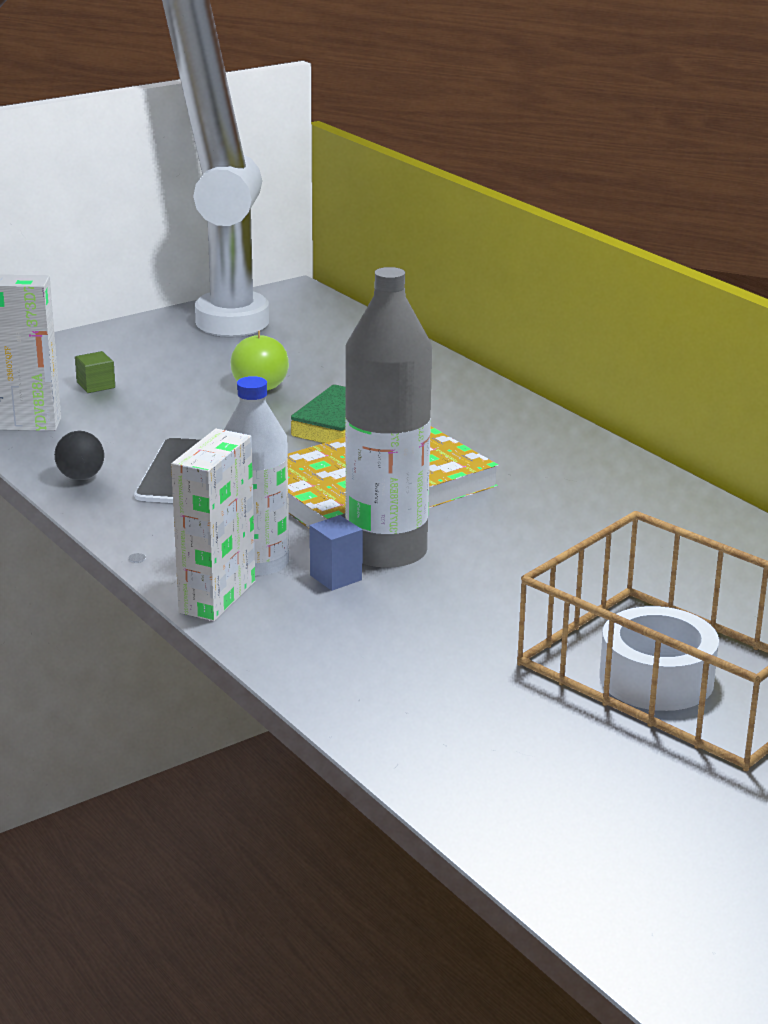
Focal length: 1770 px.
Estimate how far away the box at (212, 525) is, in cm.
176.0
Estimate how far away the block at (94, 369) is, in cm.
237.6
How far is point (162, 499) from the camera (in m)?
1.985
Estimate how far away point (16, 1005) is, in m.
2.395
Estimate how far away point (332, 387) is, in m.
2.215
